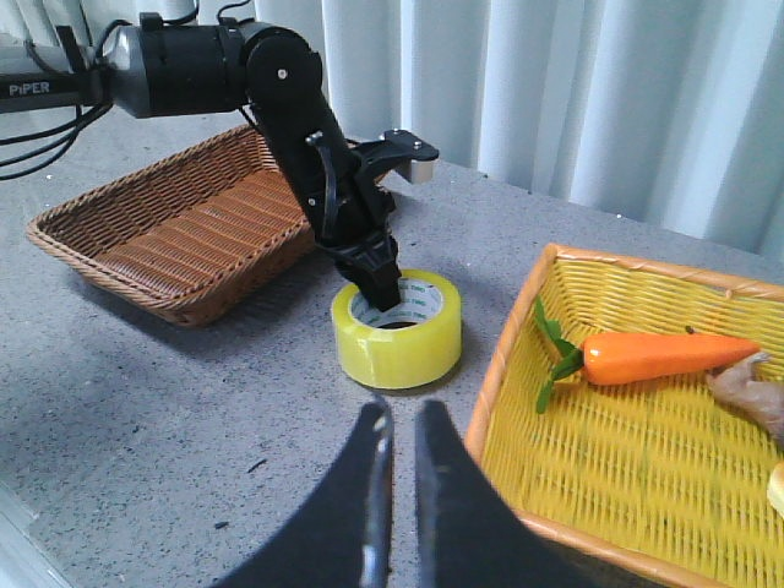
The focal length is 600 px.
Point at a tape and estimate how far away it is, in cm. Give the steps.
Location: (398, 348)
Endpoints: (335, 331), (460, 327)
Apparent size = √((460 − 335)² + (331 − 327)²) = 125 px
True size ≈ 10.3 cm
Distance = focal length × true size ÷ apparent size = 600 × 10.3 ÷ 125 = 49.4 cm
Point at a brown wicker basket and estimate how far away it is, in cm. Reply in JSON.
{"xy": [194, 229], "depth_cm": 69.0}
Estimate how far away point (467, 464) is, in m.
0.09
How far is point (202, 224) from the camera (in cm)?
70.0
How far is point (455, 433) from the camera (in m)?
0.10
